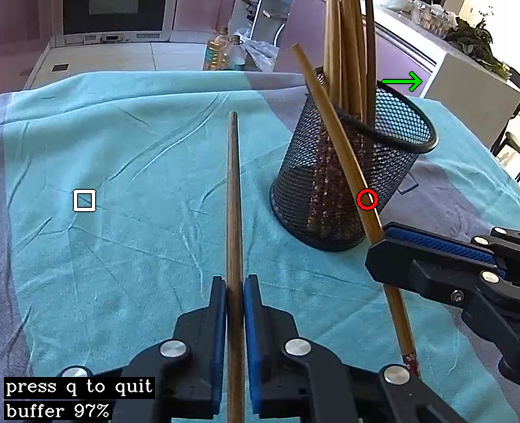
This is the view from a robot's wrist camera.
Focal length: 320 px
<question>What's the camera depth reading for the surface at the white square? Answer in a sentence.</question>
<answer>The distance from the camera to the surface at the white square is 187 mm.</answer>
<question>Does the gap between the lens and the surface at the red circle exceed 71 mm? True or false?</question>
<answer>True.</answer>
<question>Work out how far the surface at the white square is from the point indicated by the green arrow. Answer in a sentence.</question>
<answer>Going straight from the surface at the white square to the point indicated by the green arrow covers 802 mm.</answer>
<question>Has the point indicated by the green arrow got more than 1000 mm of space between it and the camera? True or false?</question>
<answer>False.</answer>
